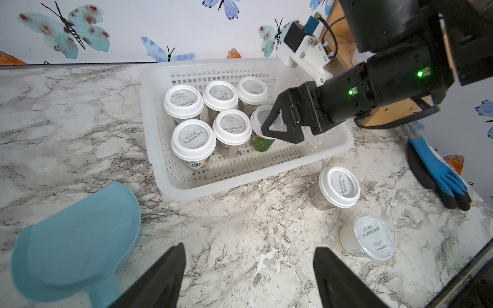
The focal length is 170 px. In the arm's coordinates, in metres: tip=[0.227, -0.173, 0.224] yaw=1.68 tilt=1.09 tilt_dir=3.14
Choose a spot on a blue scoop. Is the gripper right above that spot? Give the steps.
Blue scoop: pixel (75, 234)
Going straight down, the gripper lands at: (221, 274)
Offset right in the picture: about -0.221 m
Offset up in the picture: about 0.045 m
Picture right, in the arm's axes = (cos(yaw), sin(yaw)) = (cos(1.68), sin(1.68)) = (-0.109, 0.994)
Picture up, in the arm's axes = (-sin(yaw), cos(yaw)) = (-0.994, -0.109)
Move = offset right * picture right + offset up * picture up = -0.221 * (-0.109, 0.994) + 0.045 * (-0.994, -0.109) = (-0.021, -0.225) m
Target = tip + move = (0.227, -0.173) + (-0.021, -0.225) = (0.206, -0.398) m
Distance to move = sqrt((-0.021)^2 + (-0.225)^2) = 0.226 m
Lined up (within 0.02 m)? 0.226 >= 0.02, so no
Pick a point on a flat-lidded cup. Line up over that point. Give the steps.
Flat-lidded cup: pixel (372, 237)
Going straight down, the gripper lands at: (221, 274)
Offset right in the picture: about 0.245 m
Offset up in the picture: about 0.048 m
Picture right, in the arm's axes = (cos(yaw), sin(yaw)) = (cos(1.68), sin(1.68)) = (-0.109, 0.994)
Picture up, in the arm's axes = (-sin(yaw), cos(yaw)) = (-0.994, -0.109)
Move = offset right * picture right + offset up * picture up = 0.245 * (-0.109, 0.994) + 0.048 * (-0.994, -0.109) = (-0.074, 0.238) m
Target = tip + move = (0.227, -0.173) + (-0.074, 0.238) = (0.153, 0.065) m
Distance to move = sqrt((-0.074)^2 + 0.238^2) = 0.249 m
Lined up to begin with (within 0.02 m)? 0.249 >= 0.02, so no
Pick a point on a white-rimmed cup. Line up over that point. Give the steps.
White-rimmed cup: pixel (339, 187)
Going straight down, the gripper lands at: (221, 274)
Offset right in the picture: about 0.198 m
Offset up in the picture: about 0.124 m
Picture right, in the arm's axes = (cos(yaw), sin(yaw)) = (cos(1.68), sin(1.68)) = (-0.109, 0.994)
Picture up, in the arm's axes = (-sin(yaw), cos(yaw)) = (-0.994, -0.109)
Move = offset right * picture right + offset up * picture up = 0.198 * (-0.109, 0.994) + 0.124 * (-0.994, -0.109) = (-0.145, 0.183) m
Target = tip + move = (0.227, -0.173) + (-0.145, 0.183) = (0.082, 0.010) m
Distance to move = sqrt((-0.145)^2 + 0.183^2) = 0.233 m
Lined up to begin with (within 0.02 m)? 0.233 >= 0.02, so no
